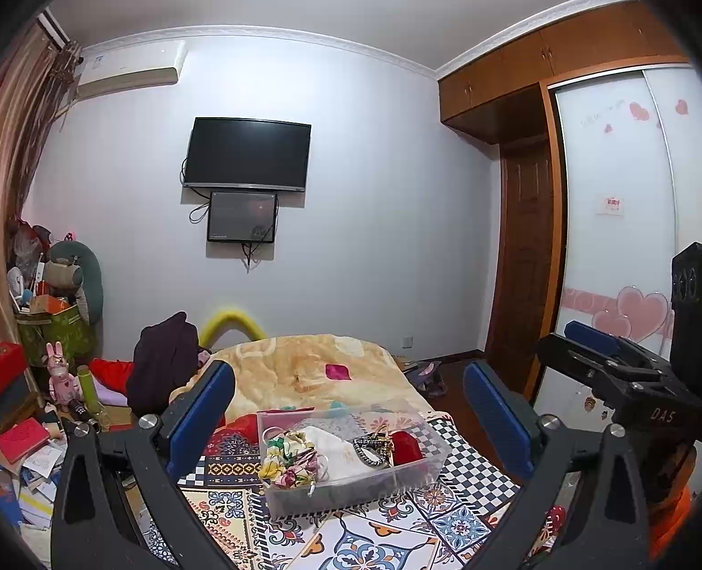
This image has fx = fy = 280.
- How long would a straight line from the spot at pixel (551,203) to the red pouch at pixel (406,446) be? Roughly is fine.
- about 7 ft
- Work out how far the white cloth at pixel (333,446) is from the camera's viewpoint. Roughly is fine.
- about 1 ft
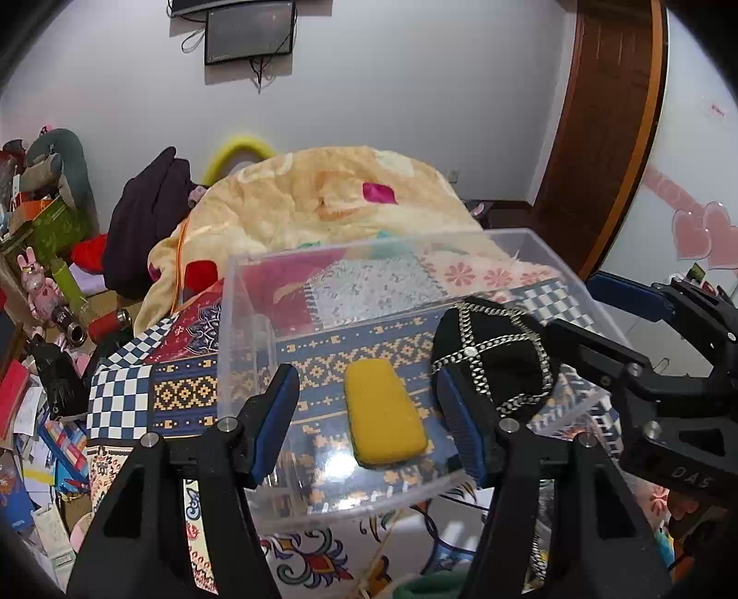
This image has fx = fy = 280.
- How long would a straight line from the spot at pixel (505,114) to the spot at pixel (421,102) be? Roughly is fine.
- about 2 ft
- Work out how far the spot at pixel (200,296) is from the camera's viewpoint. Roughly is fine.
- about 1 ft
